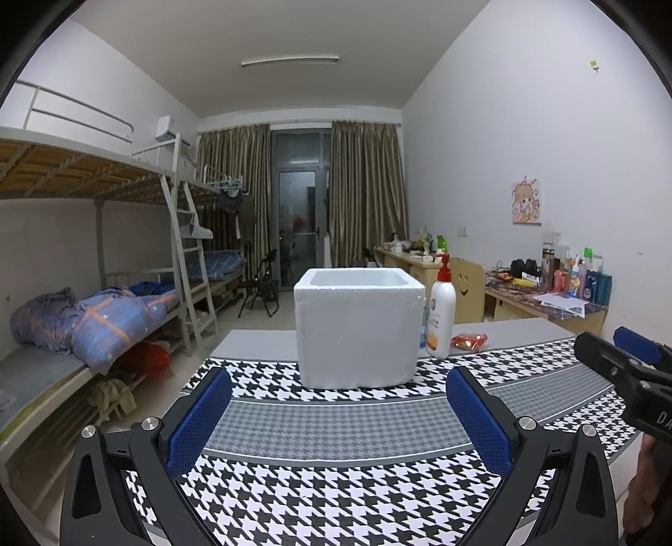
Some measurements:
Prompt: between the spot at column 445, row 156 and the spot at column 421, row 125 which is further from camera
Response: spot at column 421, row 125

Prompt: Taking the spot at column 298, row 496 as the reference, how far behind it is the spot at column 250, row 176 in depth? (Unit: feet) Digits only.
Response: 10.7

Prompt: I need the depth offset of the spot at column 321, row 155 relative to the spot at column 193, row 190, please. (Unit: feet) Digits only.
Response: 4.7

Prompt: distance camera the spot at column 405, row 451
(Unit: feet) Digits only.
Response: 0.8

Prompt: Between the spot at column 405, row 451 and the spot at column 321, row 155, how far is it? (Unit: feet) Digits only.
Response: 13.5

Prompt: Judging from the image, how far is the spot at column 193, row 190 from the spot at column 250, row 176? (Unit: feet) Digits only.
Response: 4.7

